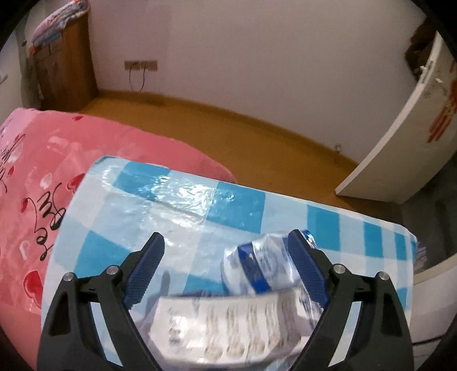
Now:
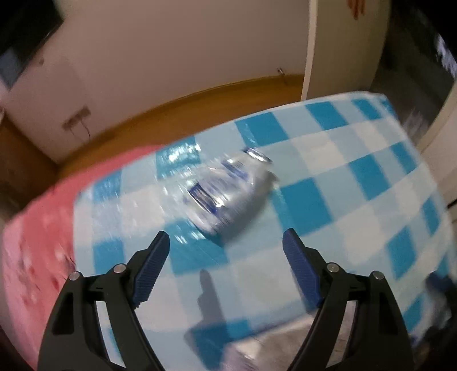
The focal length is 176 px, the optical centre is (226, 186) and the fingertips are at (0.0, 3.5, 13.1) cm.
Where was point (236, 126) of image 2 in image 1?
[307, 209]
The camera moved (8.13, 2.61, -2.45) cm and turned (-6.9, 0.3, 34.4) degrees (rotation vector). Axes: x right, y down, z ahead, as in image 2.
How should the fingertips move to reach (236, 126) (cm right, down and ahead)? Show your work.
Same point in image 1: (307, 209)
Lens distortion: too large to triangulate
Depth by eye ≈ 22.8 cm
Right of the camera ≈ 1.4 cm
Down from the camera ≈ -8.0 cm
From the fingertips = (right, down, depth) − fingertips = (1.4, -8.0, 22.8) − (0.0, 3.5, 13.1) = (1.4, -11.5, 9.7) cm
Between the fingers? no
